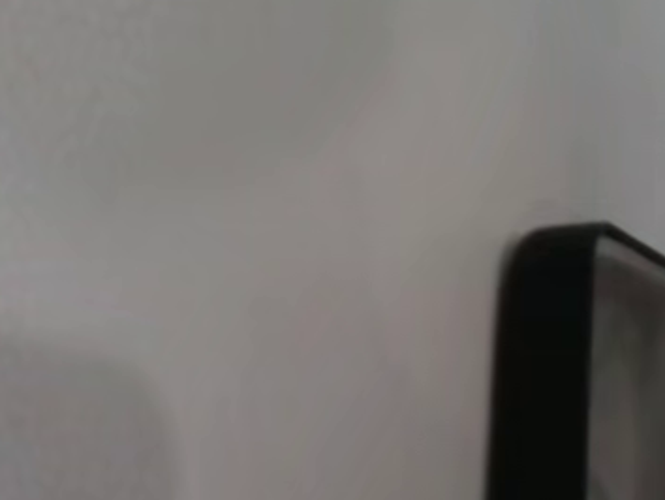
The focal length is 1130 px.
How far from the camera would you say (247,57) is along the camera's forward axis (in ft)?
0.414

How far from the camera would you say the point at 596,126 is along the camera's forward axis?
21.3cm

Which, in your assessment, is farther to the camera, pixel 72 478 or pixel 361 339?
pixel 361 339

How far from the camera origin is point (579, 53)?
0.676 ft

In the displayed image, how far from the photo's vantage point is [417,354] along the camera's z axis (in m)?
0.157

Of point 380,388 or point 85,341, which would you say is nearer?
point 85,341

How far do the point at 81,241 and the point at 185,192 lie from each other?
0.049ft

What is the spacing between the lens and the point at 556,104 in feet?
0.649

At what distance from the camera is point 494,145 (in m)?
0.178

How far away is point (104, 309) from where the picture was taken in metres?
0.108

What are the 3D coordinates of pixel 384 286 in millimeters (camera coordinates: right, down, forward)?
(7, 5, 149)

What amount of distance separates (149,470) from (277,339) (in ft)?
0.078

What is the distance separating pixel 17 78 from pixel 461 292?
84 mm

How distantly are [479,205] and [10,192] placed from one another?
89 millimetres

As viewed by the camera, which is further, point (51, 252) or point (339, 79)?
point (339, 79)

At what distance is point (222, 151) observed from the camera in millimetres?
123

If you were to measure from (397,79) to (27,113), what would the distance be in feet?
0.208

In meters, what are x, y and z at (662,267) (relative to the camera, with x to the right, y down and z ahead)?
(0.059, 0.003, 0.202)

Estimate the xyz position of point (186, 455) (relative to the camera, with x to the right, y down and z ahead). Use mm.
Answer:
(-15, 21, 117)

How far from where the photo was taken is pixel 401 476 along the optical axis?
0.152m

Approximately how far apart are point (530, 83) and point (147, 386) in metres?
0.101
